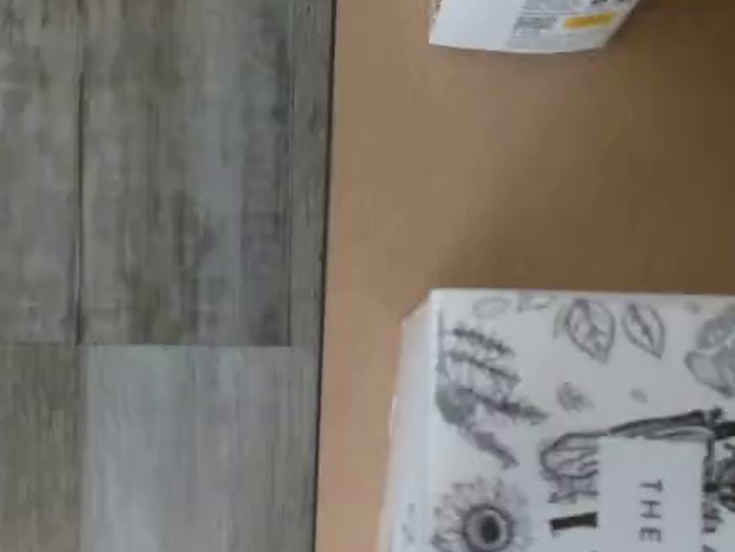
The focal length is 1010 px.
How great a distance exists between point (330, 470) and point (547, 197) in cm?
11.5

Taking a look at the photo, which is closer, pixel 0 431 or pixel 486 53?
pixel 486 53

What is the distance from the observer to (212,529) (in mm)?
401

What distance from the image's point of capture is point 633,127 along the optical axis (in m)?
0.339

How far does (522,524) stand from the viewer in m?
0.148

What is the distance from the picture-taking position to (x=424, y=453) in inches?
6.22

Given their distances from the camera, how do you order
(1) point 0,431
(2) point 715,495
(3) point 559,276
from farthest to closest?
(1) point 0,431, (3) point 559,276, (2) point 715,495

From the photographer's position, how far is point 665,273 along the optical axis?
33.6cm

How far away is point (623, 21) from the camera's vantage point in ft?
1.042

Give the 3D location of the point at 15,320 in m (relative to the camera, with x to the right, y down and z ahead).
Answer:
(-0.142, 0.018, 0.407)

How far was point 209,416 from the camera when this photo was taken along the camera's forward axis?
1.327 ft

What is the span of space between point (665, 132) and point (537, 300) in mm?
207

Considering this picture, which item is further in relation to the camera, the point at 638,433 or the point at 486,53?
the point at 486,53

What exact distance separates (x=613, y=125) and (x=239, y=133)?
0.503 feet

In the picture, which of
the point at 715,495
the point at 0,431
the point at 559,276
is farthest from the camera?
the point at 0,431

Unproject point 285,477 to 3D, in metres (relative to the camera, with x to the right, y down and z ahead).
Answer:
(-0.033, 0.080, 0.403)

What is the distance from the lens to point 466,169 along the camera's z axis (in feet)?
1.109

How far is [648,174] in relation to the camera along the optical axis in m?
0.338

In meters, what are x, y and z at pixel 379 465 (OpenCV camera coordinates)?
(0.004, 0.061, 0.329)

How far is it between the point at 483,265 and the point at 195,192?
13.6 cm

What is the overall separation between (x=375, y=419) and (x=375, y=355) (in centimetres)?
2.1

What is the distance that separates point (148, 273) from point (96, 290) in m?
0.022

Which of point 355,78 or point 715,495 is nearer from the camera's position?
point 715,495
